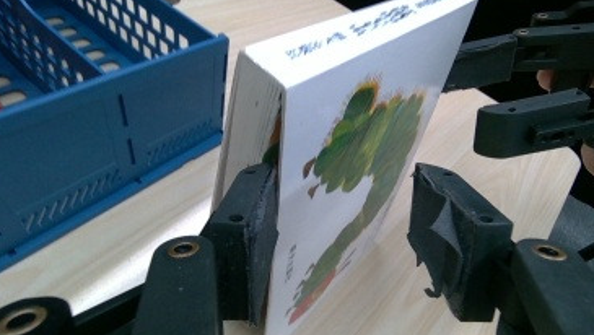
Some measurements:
How much distance separates the camera from point (589, 17)? Use millimeters. No need to be exact.

Approximately 178 mm.

Figure out the depth difference between point (13, 100) and the closer point (532, 98)
Use millimeters. No need to be exact.

Approximately 157 mm.

How much distance separates the camera from point (70, 148)? Use millimeters. No need to be exact.

Approximately 204 mm.

What's the camera depth reading for point (90, 109)? Use millimeters. No need to be exact.

Approximately 198 mm.

Which object lies further away from the lens, point (479, 311) or point (389, 100)?

Point (389, 100).

Distance, point (90, 109) to point (589, 17)? Use millimeters. No need to be exact.

Approximately 272 mm.

